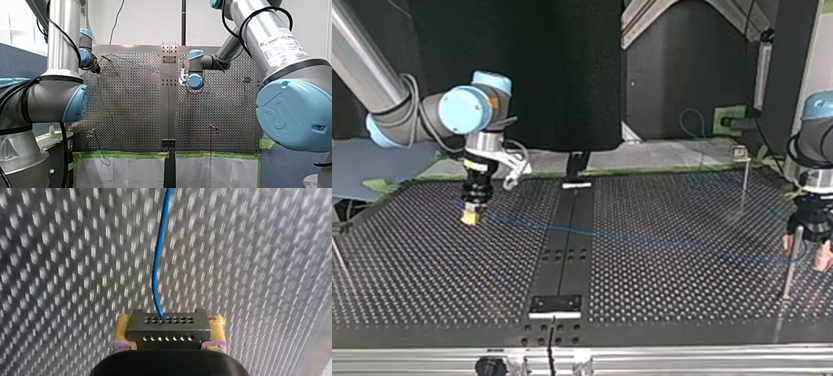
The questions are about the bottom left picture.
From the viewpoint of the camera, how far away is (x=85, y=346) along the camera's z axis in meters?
0.318

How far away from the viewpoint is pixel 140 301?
27.5 centimetres

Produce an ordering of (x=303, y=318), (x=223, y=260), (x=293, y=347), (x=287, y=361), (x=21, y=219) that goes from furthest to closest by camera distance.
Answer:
(x=287, y=361) > (x=293, y=347) > (x=303, y=318) > (x=223, y=260) > (x=21, y=219)

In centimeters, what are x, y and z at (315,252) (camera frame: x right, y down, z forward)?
(15.8, -3.8, 25.1)

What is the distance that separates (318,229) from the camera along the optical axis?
9.24 inches

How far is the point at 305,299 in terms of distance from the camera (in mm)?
294

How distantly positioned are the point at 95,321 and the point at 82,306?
28 millimetres

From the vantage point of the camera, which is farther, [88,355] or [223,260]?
[88,355]

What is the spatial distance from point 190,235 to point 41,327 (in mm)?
211

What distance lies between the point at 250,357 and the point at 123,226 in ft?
0.904

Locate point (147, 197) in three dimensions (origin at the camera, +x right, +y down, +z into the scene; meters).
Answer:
(-0.017, -0.078, 0.203)

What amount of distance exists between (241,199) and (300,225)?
0.069 m

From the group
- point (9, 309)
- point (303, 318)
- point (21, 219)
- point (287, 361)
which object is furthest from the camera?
point (287, 361)

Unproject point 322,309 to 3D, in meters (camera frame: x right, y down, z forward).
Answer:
(0.202, 0.027, 0.307)

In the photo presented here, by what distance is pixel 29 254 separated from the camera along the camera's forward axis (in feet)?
0.747

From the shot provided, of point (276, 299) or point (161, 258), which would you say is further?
point (276, 299)

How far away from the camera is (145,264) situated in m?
0.244

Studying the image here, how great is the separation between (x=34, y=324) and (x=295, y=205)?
30.9 cm

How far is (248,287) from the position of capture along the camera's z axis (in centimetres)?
27.4

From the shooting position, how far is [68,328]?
294 millimetres

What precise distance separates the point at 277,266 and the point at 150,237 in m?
0.143

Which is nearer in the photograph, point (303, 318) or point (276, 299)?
point (276, 299)

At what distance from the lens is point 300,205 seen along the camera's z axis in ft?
0.714
